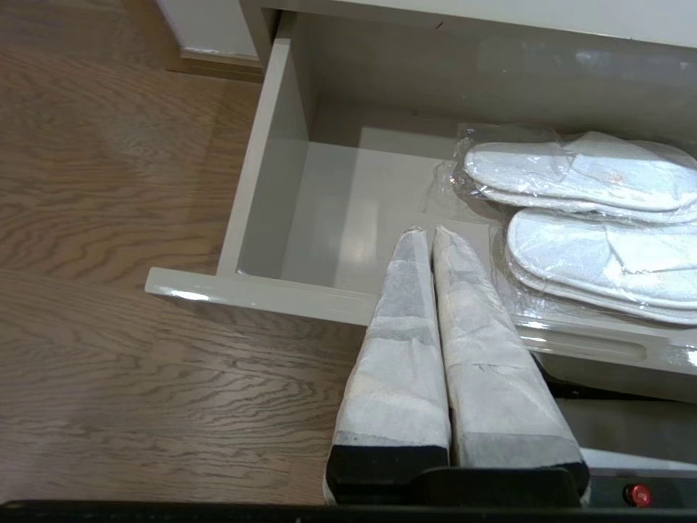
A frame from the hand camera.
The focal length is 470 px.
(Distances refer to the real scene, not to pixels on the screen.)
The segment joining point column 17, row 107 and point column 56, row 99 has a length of 9 cm.
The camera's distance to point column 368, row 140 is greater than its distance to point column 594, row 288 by 11 cm.
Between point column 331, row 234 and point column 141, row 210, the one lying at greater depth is point column 141, row 210.
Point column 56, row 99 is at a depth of 115 cm.
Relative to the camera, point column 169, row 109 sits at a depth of 112 cm.
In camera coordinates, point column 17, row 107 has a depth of 115 cm.
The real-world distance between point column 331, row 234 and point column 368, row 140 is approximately 13 cm.
